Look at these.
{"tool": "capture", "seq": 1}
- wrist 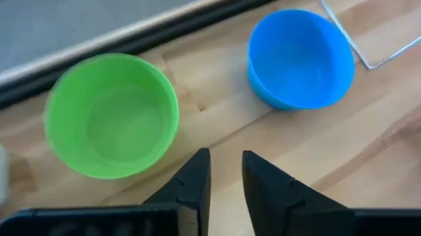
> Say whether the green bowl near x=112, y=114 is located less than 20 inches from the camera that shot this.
yes
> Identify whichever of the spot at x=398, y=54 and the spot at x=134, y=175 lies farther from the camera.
spot at x=398, y=54
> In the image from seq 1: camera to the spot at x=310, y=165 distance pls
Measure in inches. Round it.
11
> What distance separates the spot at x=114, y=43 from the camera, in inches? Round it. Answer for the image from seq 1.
10
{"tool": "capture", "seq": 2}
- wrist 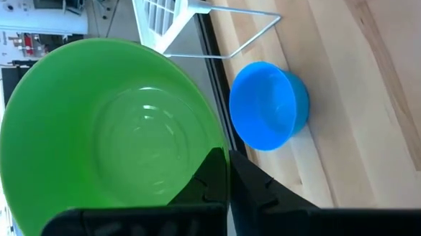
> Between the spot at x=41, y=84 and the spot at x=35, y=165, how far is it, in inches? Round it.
2
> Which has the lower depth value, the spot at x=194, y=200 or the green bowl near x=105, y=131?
spot at x=194, y=200
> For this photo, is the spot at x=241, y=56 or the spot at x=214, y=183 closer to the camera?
spot at x=214, y=183
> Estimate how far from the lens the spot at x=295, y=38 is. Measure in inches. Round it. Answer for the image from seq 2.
12
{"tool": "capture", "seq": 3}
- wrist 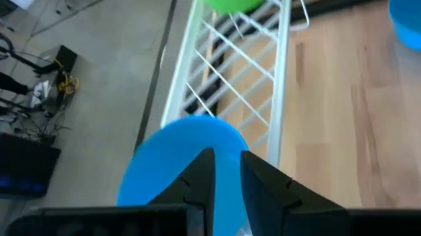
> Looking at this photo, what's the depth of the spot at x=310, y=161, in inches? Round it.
13
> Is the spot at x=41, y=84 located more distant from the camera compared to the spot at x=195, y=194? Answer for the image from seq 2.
yes
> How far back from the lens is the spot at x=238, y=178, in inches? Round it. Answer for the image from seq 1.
10
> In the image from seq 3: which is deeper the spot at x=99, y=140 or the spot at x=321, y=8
spot at x=99, y=140
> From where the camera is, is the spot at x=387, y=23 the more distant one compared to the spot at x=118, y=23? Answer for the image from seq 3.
no
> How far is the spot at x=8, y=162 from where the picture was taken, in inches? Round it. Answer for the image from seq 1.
9
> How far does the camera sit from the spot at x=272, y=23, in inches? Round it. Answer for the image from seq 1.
10
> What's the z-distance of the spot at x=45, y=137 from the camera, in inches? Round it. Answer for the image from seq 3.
94
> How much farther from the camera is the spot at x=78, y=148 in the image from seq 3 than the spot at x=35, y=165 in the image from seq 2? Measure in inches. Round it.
78
